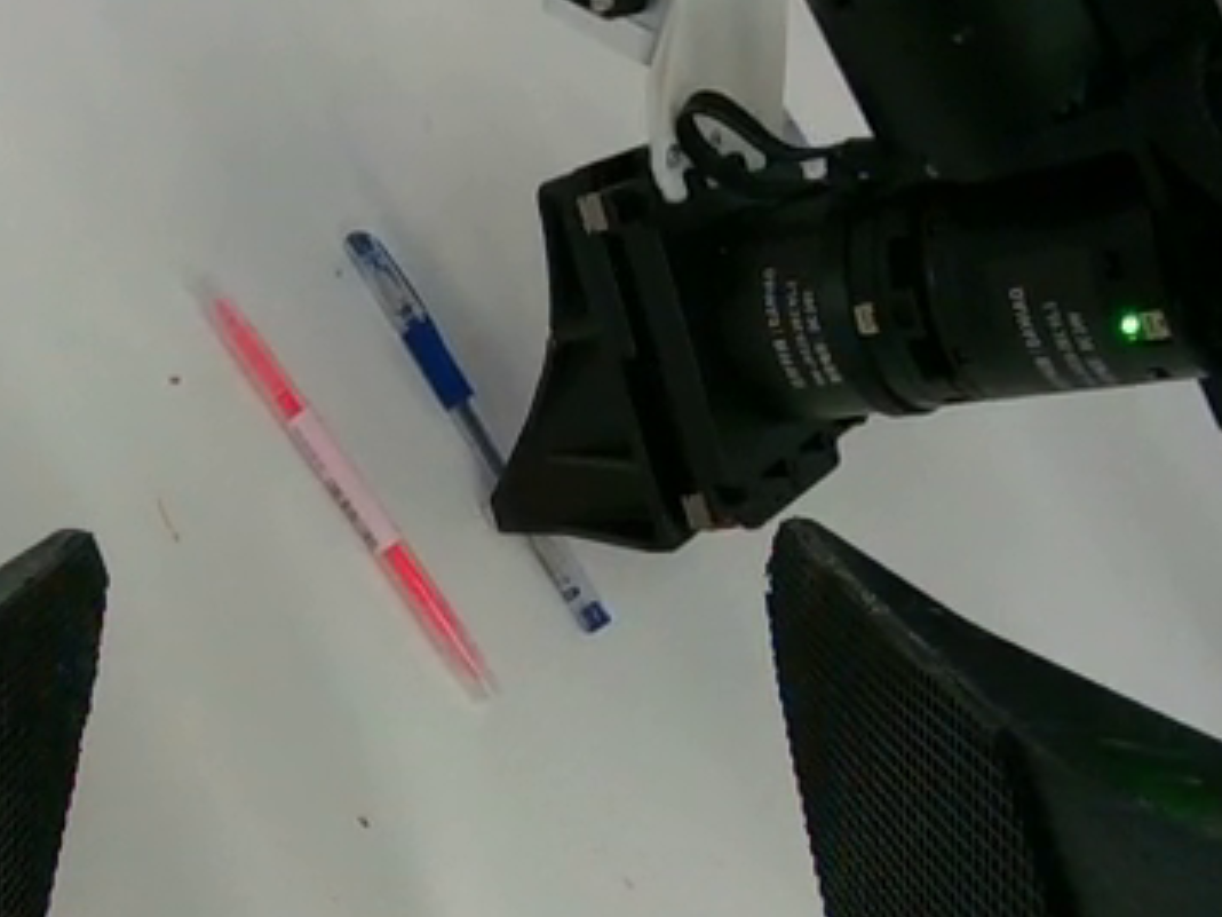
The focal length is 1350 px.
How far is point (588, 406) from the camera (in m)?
0.365
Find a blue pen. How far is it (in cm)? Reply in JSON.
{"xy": [430, 358], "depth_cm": 43.7}
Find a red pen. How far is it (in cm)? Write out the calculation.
Location: (344, 496)
Edges: (203, 283), (486, 692)
Span in pixels = √((486 − 203)² + (692 − 283)²) = 497 px
Actual span ≈ 15.2 cm
Depth = focal length × actual span / span in pixels = 1350 × 15.2 / 497 = 41.3 cm
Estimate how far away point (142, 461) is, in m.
0.382
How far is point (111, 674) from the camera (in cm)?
34.9
